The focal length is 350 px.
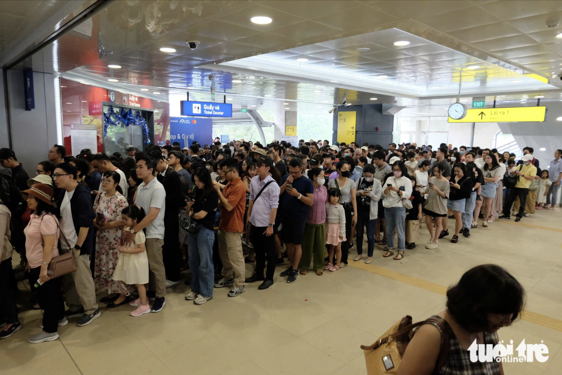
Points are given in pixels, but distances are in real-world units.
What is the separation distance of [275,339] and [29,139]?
7127mm

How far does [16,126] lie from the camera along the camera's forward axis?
24.0ft

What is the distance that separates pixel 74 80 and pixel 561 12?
952cm

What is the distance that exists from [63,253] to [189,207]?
130cm

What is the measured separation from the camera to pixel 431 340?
141 cm

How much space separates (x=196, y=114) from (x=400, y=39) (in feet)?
20.4

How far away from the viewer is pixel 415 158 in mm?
8828

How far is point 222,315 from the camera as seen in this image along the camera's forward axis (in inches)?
154

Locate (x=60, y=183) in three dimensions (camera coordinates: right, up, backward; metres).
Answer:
(-2.11, 0.04, -3.38)

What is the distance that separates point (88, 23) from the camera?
169 inches

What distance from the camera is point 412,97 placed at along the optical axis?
12.4 meters

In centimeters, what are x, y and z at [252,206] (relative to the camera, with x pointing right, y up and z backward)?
(-37, -25, -462)

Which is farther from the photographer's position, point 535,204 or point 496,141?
point 496,141

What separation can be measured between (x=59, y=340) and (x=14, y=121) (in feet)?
19.3

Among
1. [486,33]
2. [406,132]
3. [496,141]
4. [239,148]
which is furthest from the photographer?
[406,132]

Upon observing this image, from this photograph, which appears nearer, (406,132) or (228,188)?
(228,188)

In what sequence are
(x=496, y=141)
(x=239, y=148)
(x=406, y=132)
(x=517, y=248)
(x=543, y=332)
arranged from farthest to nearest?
(x=406, y=132)
(x=496, y=141)
(x=239, y=148)
(x=517, y=248)
(x=543, y=332)

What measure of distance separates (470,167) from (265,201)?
14.5 ft

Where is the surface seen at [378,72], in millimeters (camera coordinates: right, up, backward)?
(2575, 3044, -9352)

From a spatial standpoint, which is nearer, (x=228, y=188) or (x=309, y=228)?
(x=228, y=188)

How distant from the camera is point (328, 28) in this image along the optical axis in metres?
4.62

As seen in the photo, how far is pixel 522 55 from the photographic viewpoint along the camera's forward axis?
6168 mm

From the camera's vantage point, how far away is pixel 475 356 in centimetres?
144
